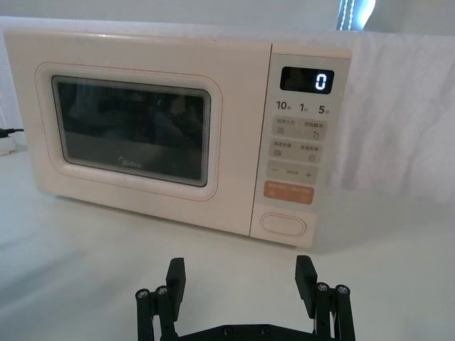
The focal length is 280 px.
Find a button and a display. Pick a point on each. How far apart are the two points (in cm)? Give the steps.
Button: pixel (275, 223), depth ≈ 36.0 cm
Display: pixel (301, 79), depth ≈ 29.2 cm
Gap across the image ≈ 16.3 cm
Depth gap = 36.0 - 29.2 = 6.8 cm
Total distance = sqrt(gap across the image^2 + depth gap^2) = sqrt(16.3^2 + 6.8^2) = 17.7 cm
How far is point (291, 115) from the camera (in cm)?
30.7
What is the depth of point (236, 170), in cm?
34.9
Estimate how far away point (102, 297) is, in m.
0.285
